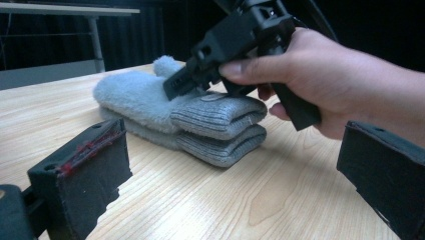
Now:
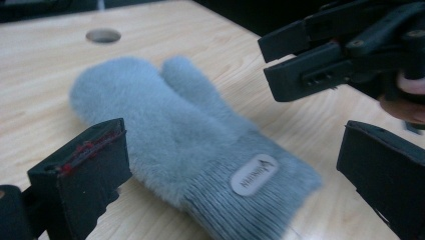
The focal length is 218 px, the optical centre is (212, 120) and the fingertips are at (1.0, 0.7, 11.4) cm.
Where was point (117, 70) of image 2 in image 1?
[126, 73]
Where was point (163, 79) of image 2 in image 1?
[157, 75]
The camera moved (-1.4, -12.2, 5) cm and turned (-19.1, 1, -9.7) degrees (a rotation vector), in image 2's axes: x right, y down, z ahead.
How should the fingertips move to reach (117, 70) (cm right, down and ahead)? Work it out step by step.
Match in image 1: (126, 73)
Lens distortion: small
Corrected for the turn = (126, 73) rotated by (19.1, -1, 9.7) degrees = (125, -31)
Parallax in y = -31 - 70 = -101 px
Pixels from centre = -31 - 120 = -151 px
Depth = (focal length * move down - pixels from centre * move ahead) / parallax = (218 * (-12.2) - (-151) * 5) / (-101) = (-2659.6 - (-755)) / (-101) = -1904.6 / (-101) = 18.9 cm
Right of the camera = (x - centre x) * depth / focal length = (117 - 212) * 18.9 / 218 = -8.2 cm
Down from the camera = (y - centre y) * depth / focal length = (70 - 120) * 18.9 / 218 = -4.3 cm
Offset = (right, down, depth) - fingertips = (-8.2, -4.3, 18.9) - (1.0, 0.7, 11.4) = (-9.2, -5.0, 7.5) cm
Would the fingertips close on that exact spot? no
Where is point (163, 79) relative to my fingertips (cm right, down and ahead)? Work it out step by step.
Match in image 1: (157, 75)
Lens distortion: small
Corrected for the turn = (157, 75) rotated by (19.1, -1, 9.7) degrees = (161, -21)
Parallax in y = -21 - 79 = -100 px
Pixels from centre = -21 - 120 = -141 px
Depth = (focal length * move down - pixels from centre * move ahead) / parallax = (218 * (-12.2) - (-141) * 5) / (-100) = (-2659.6 - (-705)) / (-100) = -1954.6 / (-100) = 19.5 cm
Right of the camera = (x - centre x) * depth / focal length = (163 - 212) * 19.5 / 218 = -4.4 cm
Down from the camera = (y - centre y) * depth / focal length = (79 - 120) * 19.5 / 218 = -3.7 cm
Offset = (right, down, depth) - fingertips = (-4.4, -3.7, 19.5) - (1.0, 0.7, 11.4) = (-5.4, -4.4, 8.1) cm
Would the fingertips close on that exact spot? no
